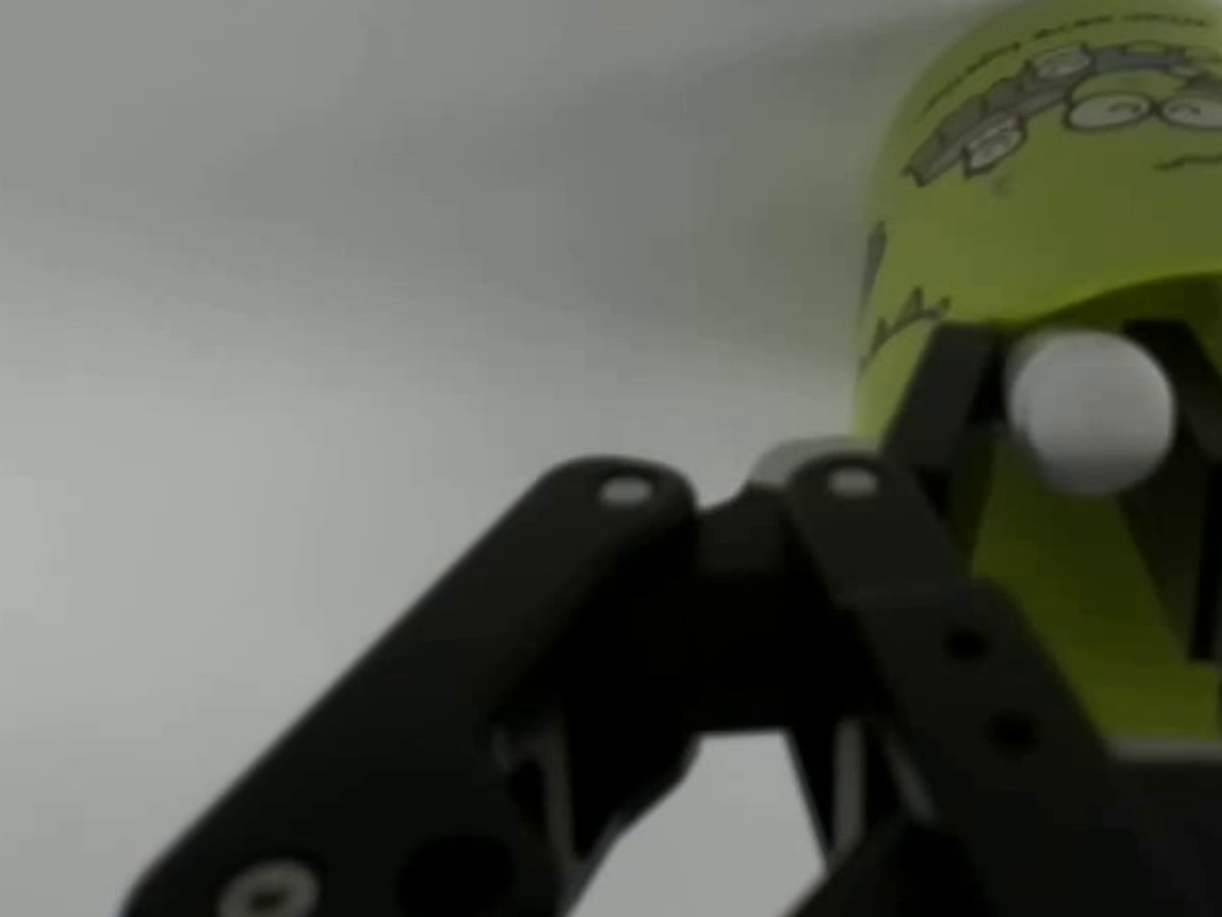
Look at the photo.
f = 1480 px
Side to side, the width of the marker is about 1.6 cm.
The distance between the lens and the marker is 14.5 cm.
